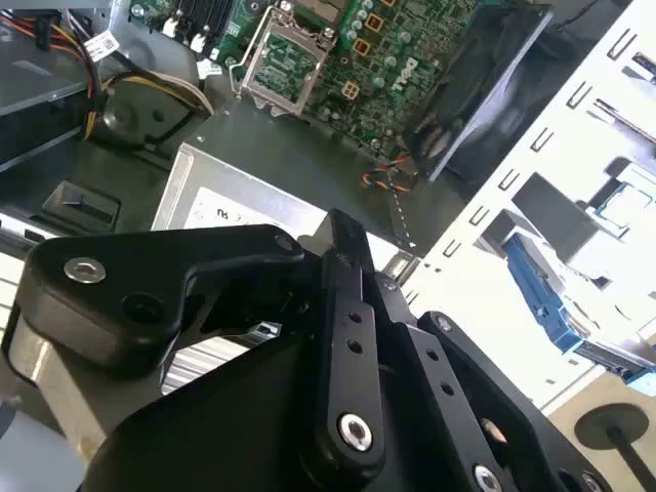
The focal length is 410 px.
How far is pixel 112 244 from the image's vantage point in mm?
80

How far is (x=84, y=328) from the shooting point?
0.211 ft

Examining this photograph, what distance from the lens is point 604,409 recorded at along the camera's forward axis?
1.80 m

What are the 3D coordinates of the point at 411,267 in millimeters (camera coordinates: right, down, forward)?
(47, 12, 226)

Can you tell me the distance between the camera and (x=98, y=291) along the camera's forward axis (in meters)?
0.07

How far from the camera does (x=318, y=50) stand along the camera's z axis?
11.90 inches

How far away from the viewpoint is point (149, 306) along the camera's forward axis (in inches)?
2.84

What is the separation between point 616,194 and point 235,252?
1.275 feet

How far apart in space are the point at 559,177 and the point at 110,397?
39.7cm

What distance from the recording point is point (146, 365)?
68 millimetres

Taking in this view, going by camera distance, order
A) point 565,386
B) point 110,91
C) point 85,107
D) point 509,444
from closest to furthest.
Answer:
point 509,444
point 85,107
point 110,91
point 565,386

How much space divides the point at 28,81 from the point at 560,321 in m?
0.38

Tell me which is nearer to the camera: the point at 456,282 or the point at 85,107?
the point at 85,107

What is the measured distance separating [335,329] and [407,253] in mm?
155

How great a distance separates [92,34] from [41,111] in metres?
0.09

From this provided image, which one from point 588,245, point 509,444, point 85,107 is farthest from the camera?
point 85,107

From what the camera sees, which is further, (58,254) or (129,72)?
(129,72)

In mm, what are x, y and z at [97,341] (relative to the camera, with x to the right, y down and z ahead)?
(-37, 16, 65)

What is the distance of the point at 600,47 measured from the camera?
0.16 metres

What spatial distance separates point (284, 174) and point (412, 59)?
15.7cm

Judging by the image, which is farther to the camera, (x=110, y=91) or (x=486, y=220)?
(x=110, y=91)

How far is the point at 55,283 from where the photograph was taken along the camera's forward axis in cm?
6.5

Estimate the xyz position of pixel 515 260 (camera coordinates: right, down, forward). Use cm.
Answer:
(16.0, 1.3, 34.5)
